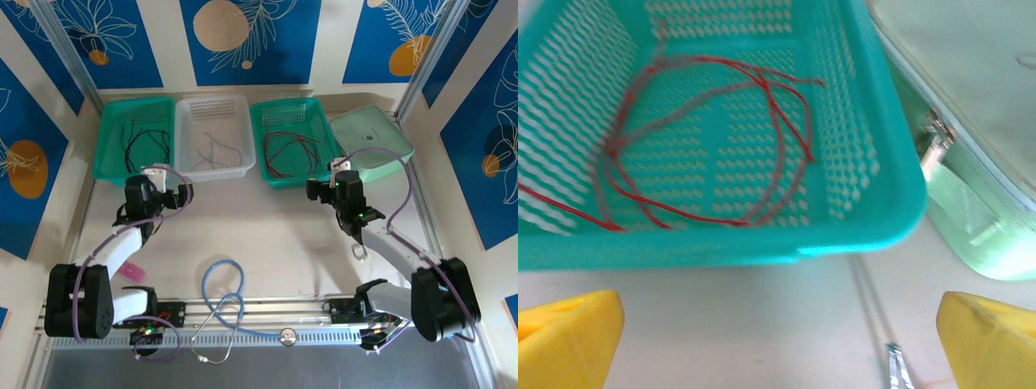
<question>Say how the jaws should travel, in their own frame, to arrive at the pale green lidded box @ x=971, y=121.</question>
<answer>11.8 centimeters right, 2.5 centimeters up and 12.6 centimeters forward to get there.</answer>
